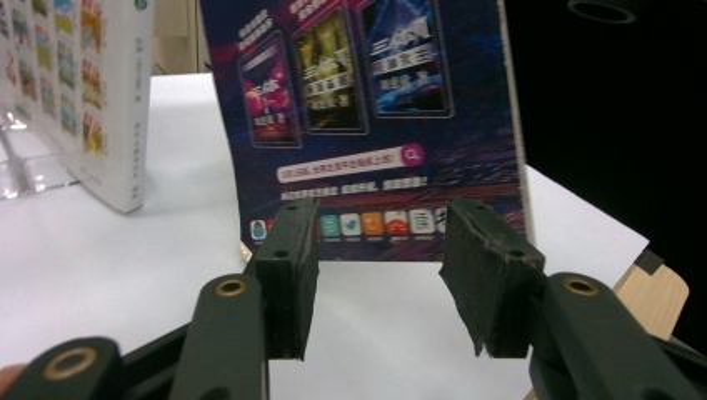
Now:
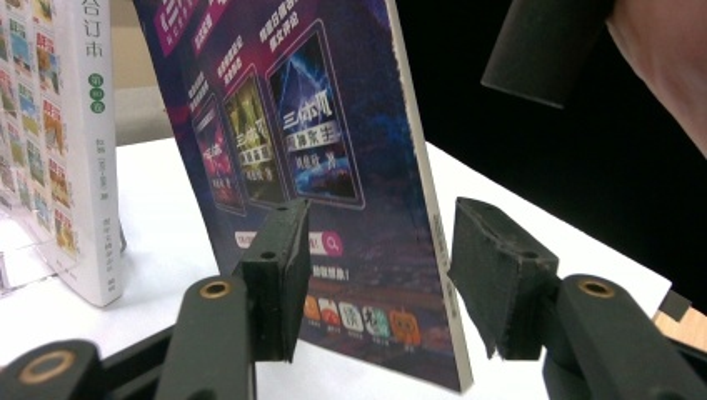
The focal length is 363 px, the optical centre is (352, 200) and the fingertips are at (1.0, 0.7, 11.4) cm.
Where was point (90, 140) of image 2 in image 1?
[130, 38]
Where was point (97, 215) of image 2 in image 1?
[129, 119]
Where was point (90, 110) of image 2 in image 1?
[134, 5]
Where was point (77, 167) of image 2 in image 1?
[114, 66]
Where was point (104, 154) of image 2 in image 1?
[141, 54]
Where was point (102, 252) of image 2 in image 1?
[130, 157]
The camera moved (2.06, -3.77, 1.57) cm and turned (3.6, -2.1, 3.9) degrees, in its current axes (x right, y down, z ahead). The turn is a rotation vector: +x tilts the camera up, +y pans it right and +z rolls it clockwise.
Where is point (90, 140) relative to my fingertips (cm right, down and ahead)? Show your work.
In image 1: (130, 38)
Lens distortion: small
Corrected for the turn = (130, 38) rotated by (-3.6, 2.1, -3.9) degrees = (144, 82)
Disparity in y = 82 − 140 = -58 px
Pixels from centre = 82 − 200 = -118 px
Depth = (focal length × move down − pixels from centre × move ahead) ÷ disparity = (363 × (-3.77) − (-118) × 1.57) ÷ (-58) = (-1368.51 − (-185.26)) ÷ (-58) = -1183.25 ÷ (-58) = 20.4 cm
Right of the camera ≈ -14.9 cm
Down from the camera ≈ -3.4 cm
Offset = (right, down, depth) − fingertips = (-14.9, -3.4, 20.4) − (1.0, 0.7, 11.4) = (-15.9, -4.1, 9.0) cm
If I closed now, would that point be between the fingertips? no
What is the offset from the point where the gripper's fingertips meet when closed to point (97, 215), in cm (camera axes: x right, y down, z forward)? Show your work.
In image 1: (129, 119)
Lens distortion: small
Corrected for the turn = (129, 119) rotated by (-3.6, 2.1, -3.9) degrees = (145, 158)
Disparity in y = 158 − 215 = -57 px
Pixels from centre = 158 − 200 = -42 px
Depth = (focal length × move down − pixels from centre × move ahead) ÷ disparity = (363 × (-3.77) − (-42) × 1.57) ÷ (-57) = (-1368.51 − (-65.94)) ÷ (-57) = -1302.57 ÷ (-57) = 22.9 cm
Right of the camera ≈ -16.3 cm
Down from the camera ≈ 1.0 cm
Offset = (right, down, depth) − fingertips = (-16.3, 1.0, 22.9) − (1.0, 0.7, 11.4) = (-17.3, 0.3, 11.5) cm
If I closed now, would that point be between the fingertips? no
